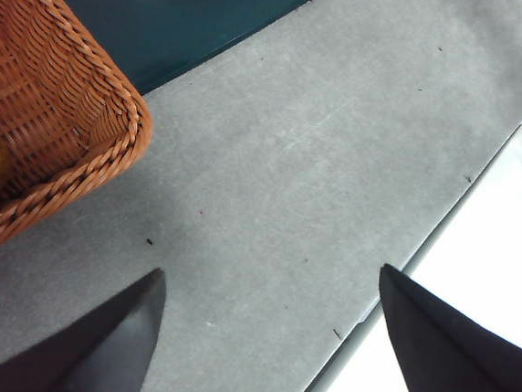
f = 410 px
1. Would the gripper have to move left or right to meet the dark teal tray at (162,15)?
left
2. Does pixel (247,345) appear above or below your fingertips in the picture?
below
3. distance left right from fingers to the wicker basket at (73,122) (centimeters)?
left 14.1 cm
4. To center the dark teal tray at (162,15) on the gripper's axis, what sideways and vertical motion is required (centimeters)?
left 9.7 cm / up 7.7 cm
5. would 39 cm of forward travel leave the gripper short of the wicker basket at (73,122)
nope
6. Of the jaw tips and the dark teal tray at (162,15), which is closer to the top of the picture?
the dark teal tray at (162,15)
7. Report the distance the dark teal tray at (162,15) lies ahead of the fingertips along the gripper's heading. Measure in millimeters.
around 281 mm
